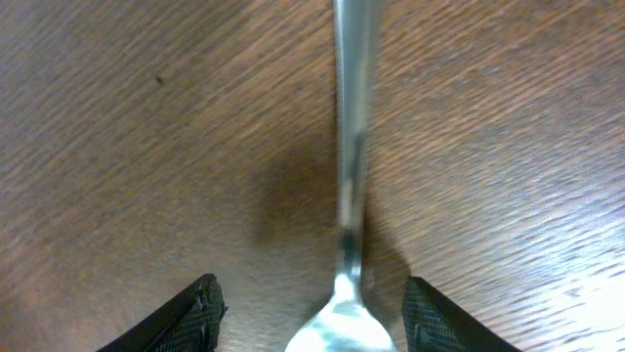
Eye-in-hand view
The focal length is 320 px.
For this image, determine the depth of the spot at [364, 212]. I need it in cm.
Answer:
approx. 9.9 cm
What's the camera's distance to the spot at [547, 36] in cm?
Answer:
approx. 8.3 cm
Does the spot at [555, 190] or the spot at [251, 250] sit farther from the camera?
Answer:
the spot at [251, 250]
What's the distance from my viewpoint to the spot at [296, 128] in cm?
Answer:
approx. 10.0 cm
